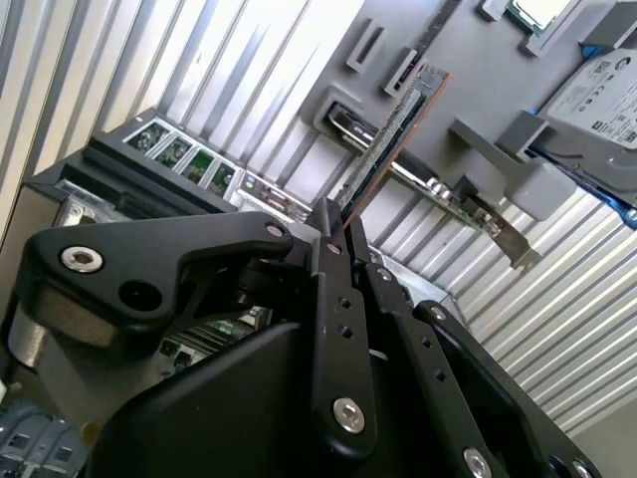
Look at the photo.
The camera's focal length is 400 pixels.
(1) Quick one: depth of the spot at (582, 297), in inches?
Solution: 17.4 inches.
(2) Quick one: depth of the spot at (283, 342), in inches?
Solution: 3.2 inches.
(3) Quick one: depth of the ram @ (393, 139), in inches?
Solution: 5.3 inches.
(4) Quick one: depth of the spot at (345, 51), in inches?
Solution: 12.1 inches.
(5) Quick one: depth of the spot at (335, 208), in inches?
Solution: 5.8 inches.
